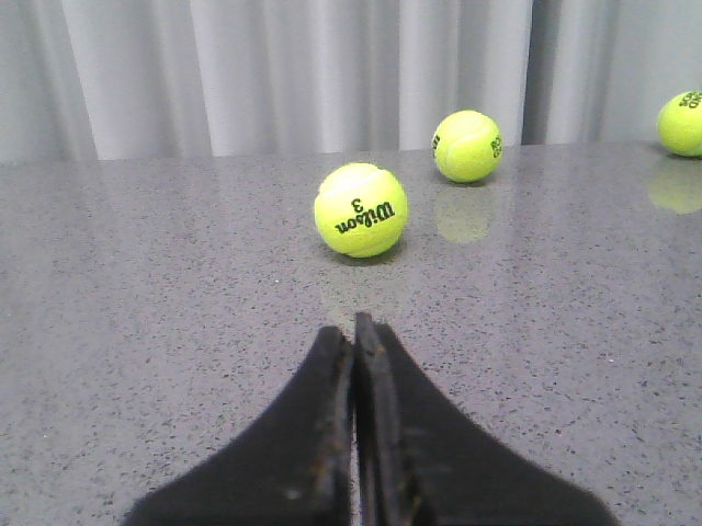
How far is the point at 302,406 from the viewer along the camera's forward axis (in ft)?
0.27

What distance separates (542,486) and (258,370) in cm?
24.8

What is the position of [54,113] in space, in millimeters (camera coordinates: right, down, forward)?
(-389, -164, 709)

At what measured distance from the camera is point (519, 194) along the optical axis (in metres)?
0.51

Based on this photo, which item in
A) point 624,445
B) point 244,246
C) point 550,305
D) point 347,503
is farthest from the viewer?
point 244,246

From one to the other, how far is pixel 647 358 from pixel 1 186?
0.71 metres

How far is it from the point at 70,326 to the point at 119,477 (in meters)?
0.15

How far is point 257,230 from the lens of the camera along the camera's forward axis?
1.568ft

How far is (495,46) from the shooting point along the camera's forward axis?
2.030 feet

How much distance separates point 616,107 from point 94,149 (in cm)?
66.4

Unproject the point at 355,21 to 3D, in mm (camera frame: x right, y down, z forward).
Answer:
(5, -253, 627)

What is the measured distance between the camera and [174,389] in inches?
11.23

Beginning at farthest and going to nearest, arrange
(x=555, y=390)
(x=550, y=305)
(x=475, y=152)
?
1. (x=475, y=152)
2. (x=550, y=305)
3. (x=555, y=390)

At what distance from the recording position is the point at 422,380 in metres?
0.09

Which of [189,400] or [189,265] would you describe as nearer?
[189,400]

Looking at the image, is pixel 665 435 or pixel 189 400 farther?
pixel 189 400

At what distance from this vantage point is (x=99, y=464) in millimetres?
242

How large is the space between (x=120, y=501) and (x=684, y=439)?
0.780 feet

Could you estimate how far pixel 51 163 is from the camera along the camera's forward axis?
0.75 m

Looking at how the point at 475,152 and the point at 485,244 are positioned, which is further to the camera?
the point at 475,152

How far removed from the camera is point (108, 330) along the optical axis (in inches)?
13.52

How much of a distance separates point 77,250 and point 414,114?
39.6cm

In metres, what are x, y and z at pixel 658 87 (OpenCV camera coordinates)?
(0.359, -0.177, 0.634)
